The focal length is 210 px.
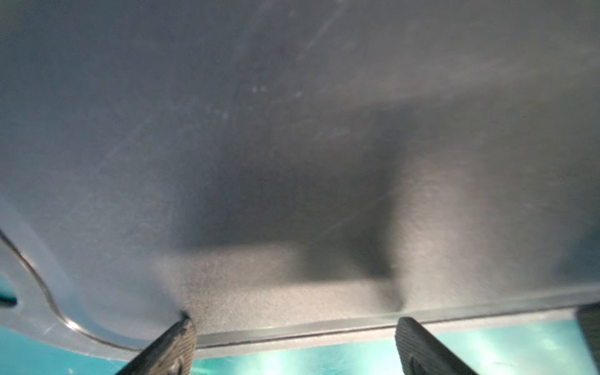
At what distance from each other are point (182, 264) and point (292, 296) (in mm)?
46

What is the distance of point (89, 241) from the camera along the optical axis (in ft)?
0.234

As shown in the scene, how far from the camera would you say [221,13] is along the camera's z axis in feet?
0.134

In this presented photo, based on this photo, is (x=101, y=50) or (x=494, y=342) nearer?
(x=101, y=50)

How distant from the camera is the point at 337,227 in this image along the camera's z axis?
7.2 centimetres

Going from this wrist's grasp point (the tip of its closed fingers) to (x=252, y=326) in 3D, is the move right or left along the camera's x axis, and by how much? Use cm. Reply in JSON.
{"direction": "left", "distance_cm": 2.2}

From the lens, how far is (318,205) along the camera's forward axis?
67mm

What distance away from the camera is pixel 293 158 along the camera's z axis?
0.191 ft

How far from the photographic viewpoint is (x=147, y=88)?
0.047m

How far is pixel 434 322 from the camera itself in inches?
4.12

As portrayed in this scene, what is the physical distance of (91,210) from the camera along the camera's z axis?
6.5 centimetres

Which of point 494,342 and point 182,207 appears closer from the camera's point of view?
point 182,207

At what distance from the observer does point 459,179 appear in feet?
0.205

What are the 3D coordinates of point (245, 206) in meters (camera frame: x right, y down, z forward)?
(-0.016, 0.003, 0.066)

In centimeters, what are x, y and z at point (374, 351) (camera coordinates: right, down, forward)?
(4.6, 8.6, 12.6)

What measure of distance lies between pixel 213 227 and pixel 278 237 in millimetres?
22

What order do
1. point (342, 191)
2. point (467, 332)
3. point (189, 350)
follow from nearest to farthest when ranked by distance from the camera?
point (342, 191) → point (189, 350) → point (467, 332)

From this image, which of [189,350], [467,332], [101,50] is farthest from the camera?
[467,332]

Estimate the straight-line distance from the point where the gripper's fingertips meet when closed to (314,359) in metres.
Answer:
0.057

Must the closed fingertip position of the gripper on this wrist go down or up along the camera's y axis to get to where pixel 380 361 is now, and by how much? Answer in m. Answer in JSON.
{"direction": "down", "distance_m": 0.046}

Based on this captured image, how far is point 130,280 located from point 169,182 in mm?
50

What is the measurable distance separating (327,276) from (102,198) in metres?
0.080

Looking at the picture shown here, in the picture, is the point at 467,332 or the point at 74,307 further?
the point at 467,332

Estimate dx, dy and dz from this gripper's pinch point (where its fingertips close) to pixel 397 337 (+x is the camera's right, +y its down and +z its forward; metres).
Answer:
(0.043, 0.006, -0.005)

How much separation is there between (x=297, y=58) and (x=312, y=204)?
0.037 m

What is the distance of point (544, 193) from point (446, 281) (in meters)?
0.044

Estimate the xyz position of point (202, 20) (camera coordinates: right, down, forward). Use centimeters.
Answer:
(-1.9, -3.3, 4.1)
